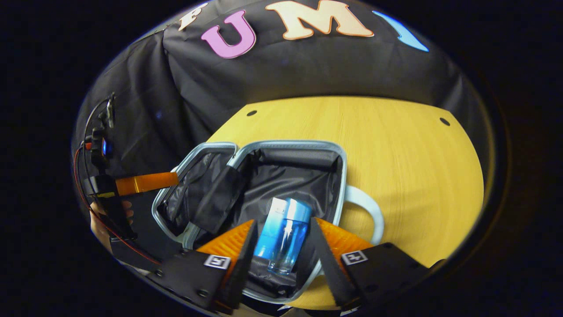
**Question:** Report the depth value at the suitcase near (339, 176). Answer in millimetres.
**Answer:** About 217 mm.

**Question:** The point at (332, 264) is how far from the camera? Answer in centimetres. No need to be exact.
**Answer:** It's about 6 cm away.

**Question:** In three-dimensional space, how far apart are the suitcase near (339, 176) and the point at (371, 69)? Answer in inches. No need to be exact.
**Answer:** 21 in

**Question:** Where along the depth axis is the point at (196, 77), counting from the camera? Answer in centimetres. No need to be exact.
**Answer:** I'd estimate 57 cm.

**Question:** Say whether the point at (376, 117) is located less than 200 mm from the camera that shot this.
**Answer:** No.

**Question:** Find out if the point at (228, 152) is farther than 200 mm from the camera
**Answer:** Yes.

